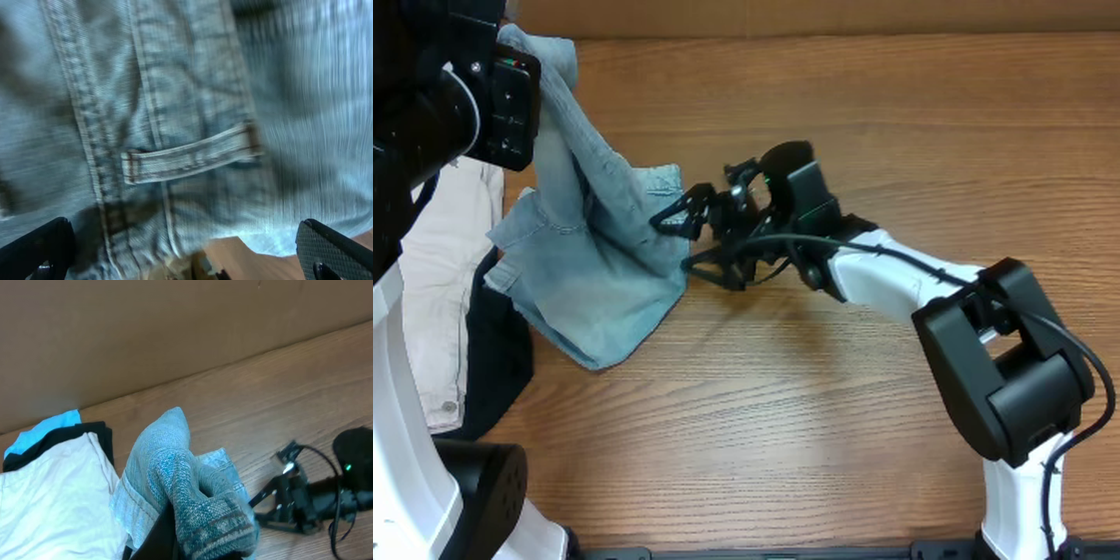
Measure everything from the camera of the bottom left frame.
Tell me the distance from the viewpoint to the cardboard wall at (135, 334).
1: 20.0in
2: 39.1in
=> 1
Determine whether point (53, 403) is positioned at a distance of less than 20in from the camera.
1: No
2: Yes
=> 1
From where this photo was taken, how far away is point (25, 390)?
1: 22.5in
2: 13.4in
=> 1
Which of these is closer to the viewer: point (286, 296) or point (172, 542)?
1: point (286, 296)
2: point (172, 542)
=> 2
